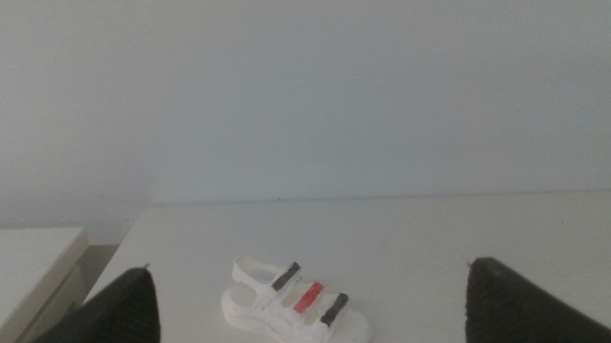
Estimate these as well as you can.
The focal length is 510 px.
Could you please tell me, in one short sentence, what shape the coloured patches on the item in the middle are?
The coloured patches are roughly rectangular strips.
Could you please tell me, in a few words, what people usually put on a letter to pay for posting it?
A postage stamp
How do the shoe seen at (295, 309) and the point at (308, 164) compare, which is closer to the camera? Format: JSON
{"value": "shoe seen at (295, 309)"}
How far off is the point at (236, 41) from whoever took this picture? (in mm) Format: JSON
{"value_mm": 593}
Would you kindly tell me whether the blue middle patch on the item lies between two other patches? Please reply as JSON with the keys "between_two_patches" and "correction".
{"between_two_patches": true, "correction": "The middle patch is red, not blue."}
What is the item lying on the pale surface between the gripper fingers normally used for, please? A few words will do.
Wearing on a foot
